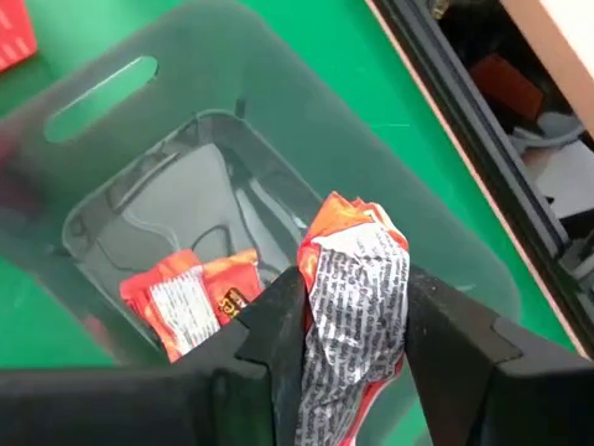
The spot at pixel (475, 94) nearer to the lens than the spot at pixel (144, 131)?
nope
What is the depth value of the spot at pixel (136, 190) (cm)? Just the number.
22.5
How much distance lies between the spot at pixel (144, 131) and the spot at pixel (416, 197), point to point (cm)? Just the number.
14.3
